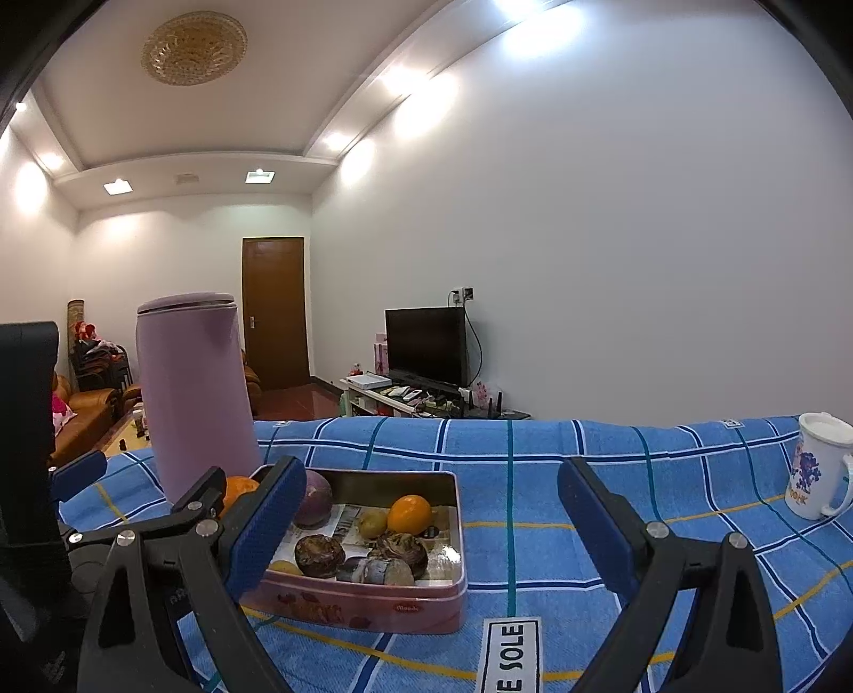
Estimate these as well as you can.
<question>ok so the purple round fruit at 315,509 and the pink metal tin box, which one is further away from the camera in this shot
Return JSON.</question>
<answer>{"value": "purple round fruit"}</answer>
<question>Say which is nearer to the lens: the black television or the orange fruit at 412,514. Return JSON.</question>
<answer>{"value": "orange fruit"}</answer>
